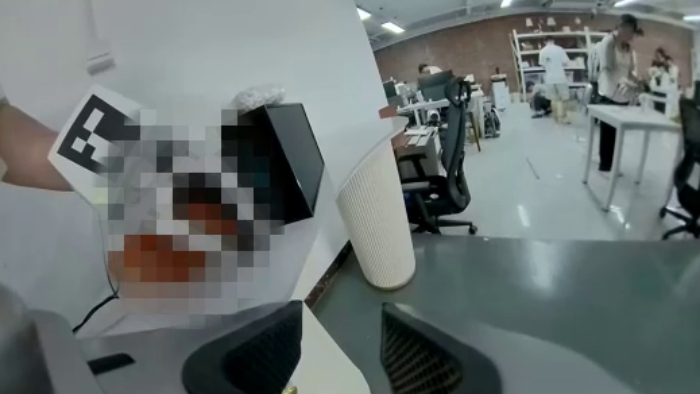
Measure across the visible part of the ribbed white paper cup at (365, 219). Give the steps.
Real size ≈ 25.8 cm
Edge pixels: (344, 224), (405, 211)
Size in the image = sqrt((405 - 344)^2 + (224 - 211)^2) = 62 px
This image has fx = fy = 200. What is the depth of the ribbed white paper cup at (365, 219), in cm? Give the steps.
Distance from the camera = focal length * real size / size in the image = 200 * 25.8 / 62 = 83.2 cm
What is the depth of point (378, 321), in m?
0.845
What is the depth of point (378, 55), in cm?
488.1
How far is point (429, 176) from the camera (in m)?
1.533
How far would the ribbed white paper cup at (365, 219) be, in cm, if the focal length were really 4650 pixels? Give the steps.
Distance from the camera = focal length * real size / size in the image = 4650 * 25.8 / 62 = 1935.0 cm
